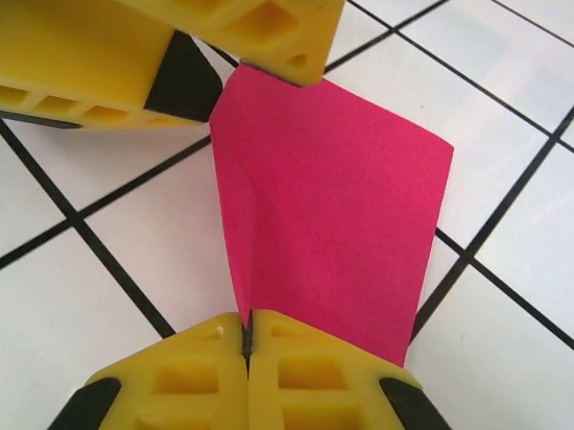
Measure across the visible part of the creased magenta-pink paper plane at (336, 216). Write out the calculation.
Actual size ~ 8.1 cm
Edge pixels: (219, 189), (432, 239)
Size in pixels = sqrt((432 - 219)**2 + (239 - 189)**2) = 219 px
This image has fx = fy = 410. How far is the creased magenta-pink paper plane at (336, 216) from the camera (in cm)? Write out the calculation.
Depth = focal length * actual size / size in pixels = 410 * 8.1 / 219 = 15.2 cm
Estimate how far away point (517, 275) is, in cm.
15.2
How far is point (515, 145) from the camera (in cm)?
19.4
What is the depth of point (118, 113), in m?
0.107
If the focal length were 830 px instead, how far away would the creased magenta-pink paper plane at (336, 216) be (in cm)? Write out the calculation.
Depth = focal length * actual size / size in pixels = 830 * 8.1 / 219 = 30.7 cm
